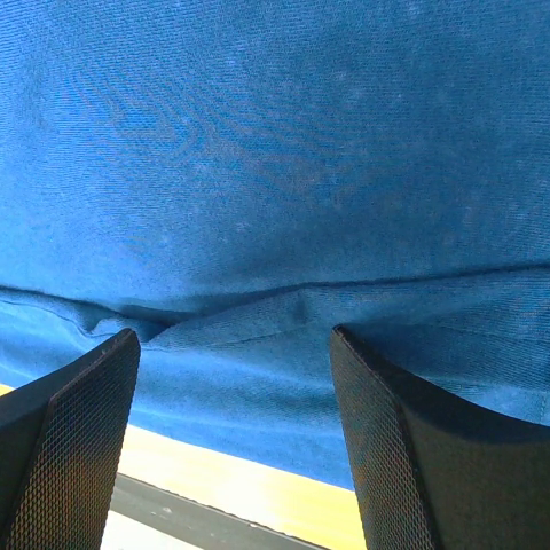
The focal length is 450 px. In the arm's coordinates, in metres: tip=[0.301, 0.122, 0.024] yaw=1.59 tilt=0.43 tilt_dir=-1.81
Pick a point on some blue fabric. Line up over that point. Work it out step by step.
Blue fabric: pixel (233, 178)
Spot straight below the gripper: (241, 320)
Gap right in the image ≈ -0.002 m
Gap up in the image ≈ 0.053 m
Image right, in the arm's axes = (cos(yaw), sin(yaw)) = (cos(1.59), sin(1.59)) = (-0.019, 1.000)
Image up, in the arm's axes = (-sin(yaw), cos(yaw)) = (-1.000, -0.019)
Move = gap right * image right + gap up * image up = -0.002 * (-0.019, 1.000) + 0.053 * (-1.000, -0.019) = (-0.053, -0.003) m
Target = tip + move = (0.301, 0.122) + (-0.053, -0.003) = (0.248, 0.119) m
Length of the move = sqrt((-0.053)^2 + (-0.003)^2) = 0.053 m
Lined up already (within 0.02 m)? 0.053 >= 0.02, so no
